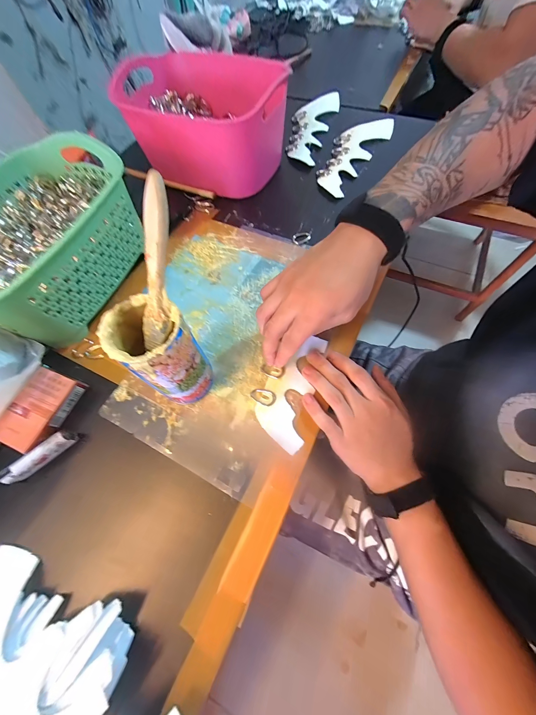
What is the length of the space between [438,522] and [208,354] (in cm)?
31.4

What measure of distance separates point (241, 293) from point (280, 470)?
0.24 metres

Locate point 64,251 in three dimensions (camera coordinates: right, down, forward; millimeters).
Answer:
(-227, -119, 293)

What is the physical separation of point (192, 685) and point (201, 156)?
24.45 inches

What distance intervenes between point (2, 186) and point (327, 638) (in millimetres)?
1281

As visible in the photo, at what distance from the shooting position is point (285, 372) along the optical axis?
12.58 inches

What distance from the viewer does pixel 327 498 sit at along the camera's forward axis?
0.42 metres

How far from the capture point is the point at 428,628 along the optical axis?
256 millimetres

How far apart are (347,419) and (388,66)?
3.624ft

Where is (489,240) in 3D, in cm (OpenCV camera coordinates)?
(115.6, -61.3, 137.2)

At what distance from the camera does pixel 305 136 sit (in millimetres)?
541

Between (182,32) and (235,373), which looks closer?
(235,373)

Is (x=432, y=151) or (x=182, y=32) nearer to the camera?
(x=432, y=151)

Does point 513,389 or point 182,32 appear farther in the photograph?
point 182,32

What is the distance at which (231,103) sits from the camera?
20.01 inches

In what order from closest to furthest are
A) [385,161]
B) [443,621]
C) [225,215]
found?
[443,621], [225,215], [385,161]

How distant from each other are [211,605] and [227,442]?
0.14 m

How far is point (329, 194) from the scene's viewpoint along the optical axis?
1.502ft

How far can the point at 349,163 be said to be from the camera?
48.8 centimetres

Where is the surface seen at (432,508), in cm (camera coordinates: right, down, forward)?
(17.2, 15.9, 27.6)

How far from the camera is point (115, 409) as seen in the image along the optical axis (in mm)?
319

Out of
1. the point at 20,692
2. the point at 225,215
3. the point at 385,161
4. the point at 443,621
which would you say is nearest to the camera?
the point at 20,692

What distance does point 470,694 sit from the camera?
0.23 m
